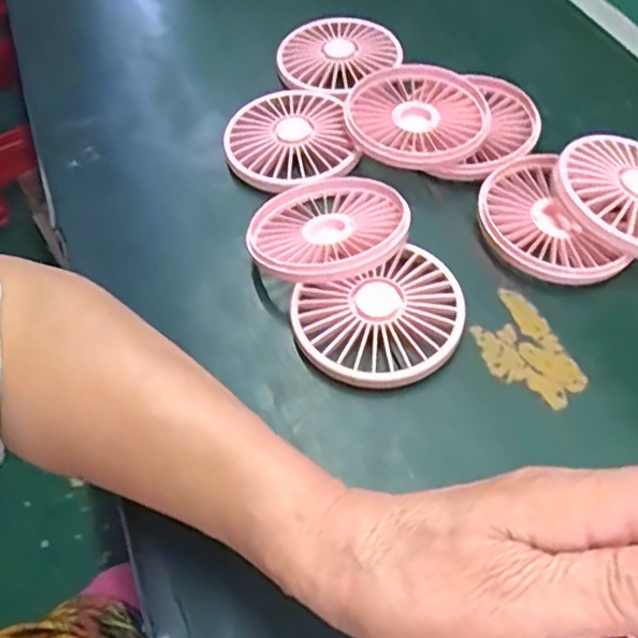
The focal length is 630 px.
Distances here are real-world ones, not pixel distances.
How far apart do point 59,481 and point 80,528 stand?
0.082 m

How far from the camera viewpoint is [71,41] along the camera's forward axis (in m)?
0.594

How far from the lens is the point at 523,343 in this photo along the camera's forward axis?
0.322 meters

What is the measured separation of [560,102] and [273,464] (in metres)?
0.336

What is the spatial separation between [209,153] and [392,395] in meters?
0.211

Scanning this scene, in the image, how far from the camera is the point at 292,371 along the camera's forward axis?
31.6 centimetres

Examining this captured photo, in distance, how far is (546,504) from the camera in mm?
174

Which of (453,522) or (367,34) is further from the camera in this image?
(367,34)

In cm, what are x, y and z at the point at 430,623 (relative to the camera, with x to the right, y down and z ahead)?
(2.9, 8.0, 16.6)

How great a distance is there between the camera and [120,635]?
0.406 metres

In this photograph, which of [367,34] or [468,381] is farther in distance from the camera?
[367,34]

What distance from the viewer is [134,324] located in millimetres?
258

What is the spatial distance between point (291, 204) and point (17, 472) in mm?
827

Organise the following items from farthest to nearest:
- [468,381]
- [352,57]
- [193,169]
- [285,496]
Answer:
1. [352,57]
2. [193,169]
3. [468,381]
4. [285,496]

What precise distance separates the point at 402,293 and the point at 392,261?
2.3cm

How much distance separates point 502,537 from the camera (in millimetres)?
169

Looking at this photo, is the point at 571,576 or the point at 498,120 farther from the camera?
the point at 498,120

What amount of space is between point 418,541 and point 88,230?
0.997 ft

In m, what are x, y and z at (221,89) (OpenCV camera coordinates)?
(-0.095, -0.225, 0.616)

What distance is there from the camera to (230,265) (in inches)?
13.96

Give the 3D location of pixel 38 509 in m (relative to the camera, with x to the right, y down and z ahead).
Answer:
(-0.445, 0.302, 0.996)

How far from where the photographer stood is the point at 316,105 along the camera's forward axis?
42.1 cm

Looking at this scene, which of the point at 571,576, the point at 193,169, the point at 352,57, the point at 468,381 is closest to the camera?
the point at 571,576
